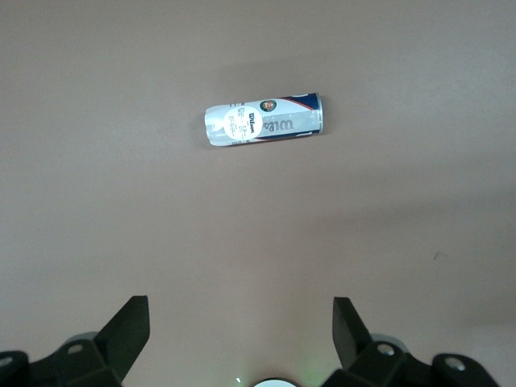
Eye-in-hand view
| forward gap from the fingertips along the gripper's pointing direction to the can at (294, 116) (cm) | 40.8 |
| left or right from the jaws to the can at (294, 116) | right |
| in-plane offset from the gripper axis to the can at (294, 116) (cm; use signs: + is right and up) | [7.0, 17.0] |
